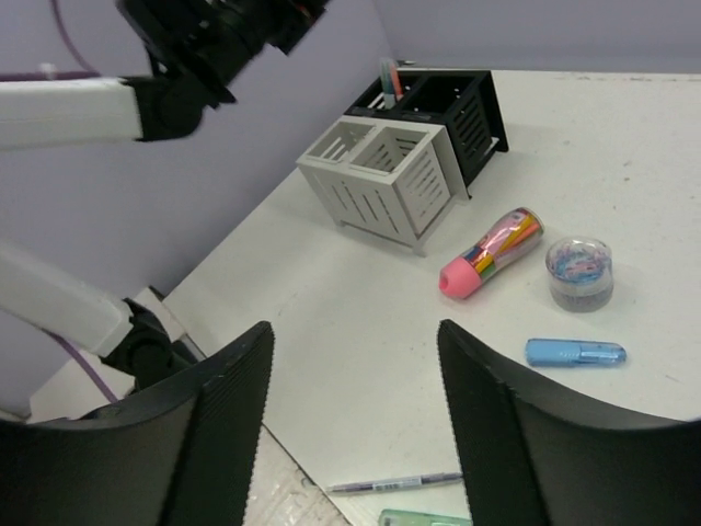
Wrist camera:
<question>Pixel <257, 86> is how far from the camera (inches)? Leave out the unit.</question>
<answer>32.0</answer>
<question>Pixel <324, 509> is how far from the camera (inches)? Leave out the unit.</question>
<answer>16.3</answer>
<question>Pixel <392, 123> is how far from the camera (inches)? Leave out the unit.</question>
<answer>22.0</answer>
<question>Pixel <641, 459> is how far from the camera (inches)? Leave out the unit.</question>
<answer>1.9</answer>
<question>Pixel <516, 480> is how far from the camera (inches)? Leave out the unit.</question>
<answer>3.1</answer>
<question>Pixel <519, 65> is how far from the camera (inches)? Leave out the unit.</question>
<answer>31.2</answer>
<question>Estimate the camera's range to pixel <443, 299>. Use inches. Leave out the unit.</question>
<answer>20.3</answer>
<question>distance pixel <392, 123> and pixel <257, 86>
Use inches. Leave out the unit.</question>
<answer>15.0</answer>
